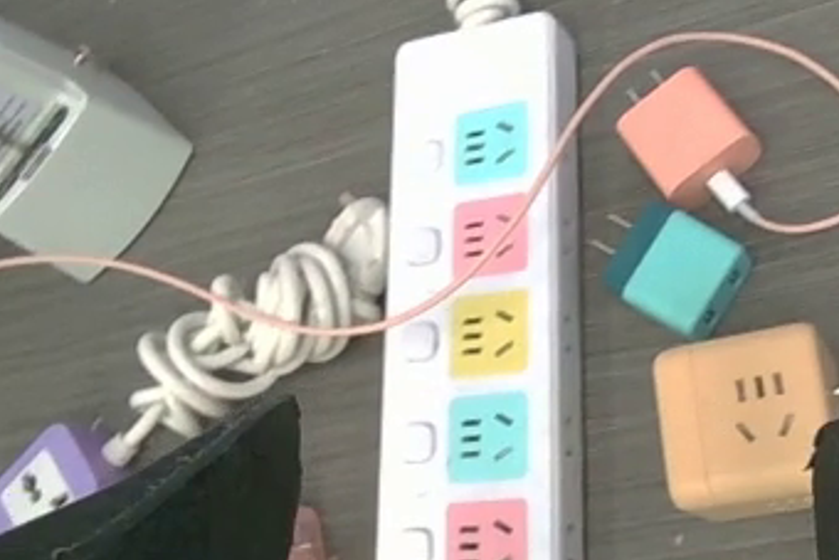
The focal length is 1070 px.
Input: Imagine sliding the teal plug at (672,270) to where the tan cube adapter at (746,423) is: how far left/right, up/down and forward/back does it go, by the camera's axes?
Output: right by 1.9 cm, then down by 5.3 cm, then back by 5.9 cm
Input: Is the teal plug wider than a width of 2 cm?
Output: yep
